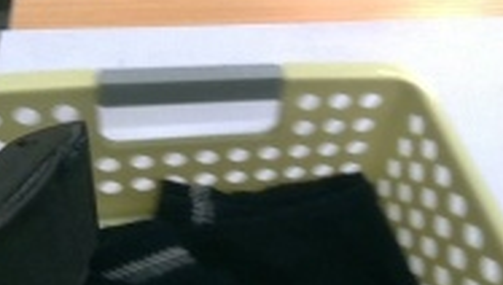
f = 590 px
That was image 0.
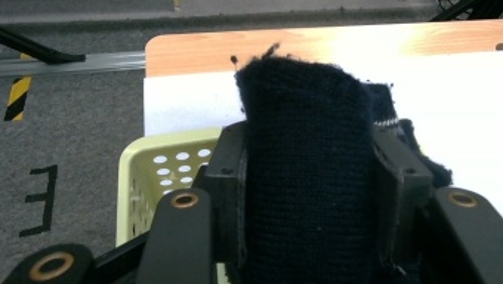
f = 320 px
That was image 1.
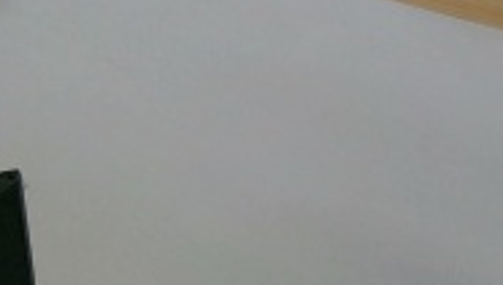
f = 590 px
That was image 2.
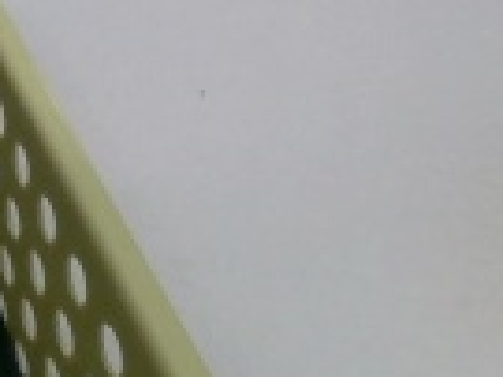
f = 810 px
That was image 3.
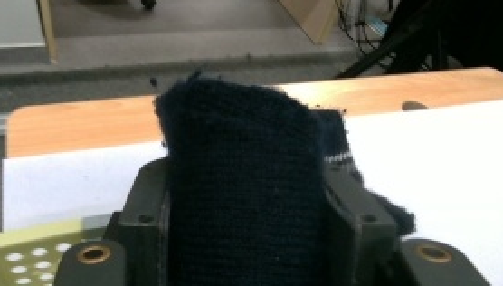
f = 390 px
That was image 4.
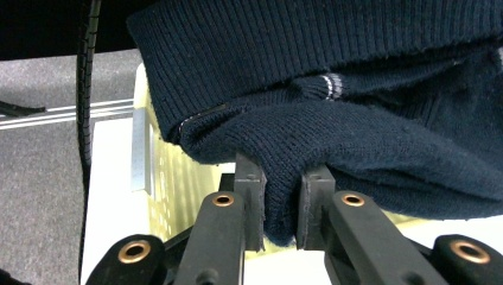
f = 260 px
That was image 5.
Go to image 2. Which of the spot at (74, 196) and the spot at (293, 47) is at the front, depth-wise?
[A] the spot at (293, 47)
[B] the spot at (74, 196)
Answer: [B]
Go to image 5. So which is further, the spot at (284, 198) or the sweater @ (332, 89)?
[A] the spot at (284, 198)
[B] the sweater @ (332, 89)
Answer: [B]
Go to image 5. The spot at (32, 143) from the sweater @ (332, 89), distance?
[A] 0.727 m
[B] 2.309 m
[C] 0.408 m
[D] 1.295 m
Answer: [D]
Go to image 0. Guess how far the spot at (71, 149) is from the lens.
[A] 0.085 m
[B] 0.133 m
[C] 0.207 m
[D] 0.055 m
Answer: [A]
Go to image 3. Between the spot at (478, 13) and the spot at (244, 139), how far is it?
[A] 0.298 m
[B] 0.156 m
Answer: [B]
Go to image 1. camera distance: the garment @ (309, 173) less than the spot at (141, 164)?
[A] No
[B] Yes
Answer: [B]
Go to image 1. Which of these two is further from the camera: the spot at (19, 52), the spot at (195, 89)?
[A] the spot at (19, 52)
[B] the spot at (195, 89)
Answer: [A]
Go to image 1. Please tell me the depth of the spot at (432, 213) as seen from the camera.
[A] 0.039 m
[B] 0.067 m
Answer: [B]
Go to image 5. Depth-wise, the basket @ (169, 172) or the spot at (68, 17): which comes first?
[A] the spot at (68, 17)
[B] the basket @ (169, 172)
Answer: [B]
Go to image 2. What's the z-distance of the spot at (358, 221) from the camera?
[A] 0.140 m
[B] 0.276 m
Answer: [B]
